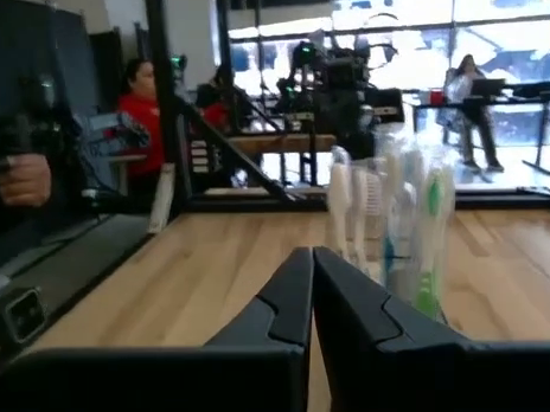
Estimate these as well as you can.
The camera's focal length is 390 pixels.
Taking depth into account, what's the distance between pixel x=59, y=340 and pixel x=479, y=162? A rough figure will do.
Approx. 391 centimetres.
Can you tell how far pixel x=307, y=150 is from the camera? A rough figure will do.
Approx. 169 centimetres.
how far away is pixel x=160, y=288 from the camera in this shot
A rough figure will do.
Approx. 51 centimetres.
What's the length of the vector from pixel x=307, y=150 to pixel x=151, y=36? A rough figure will do.
Approx. 105 centimetres.
Determine the distance from pixel x=390, y=295 to pixel x=327, y=62. A rough figure will do.
Approx. 54 centimetres.
What distance separates pixel x=59, y=340 from the camera? A rough figure will do.
Approx. 42 centimetres.
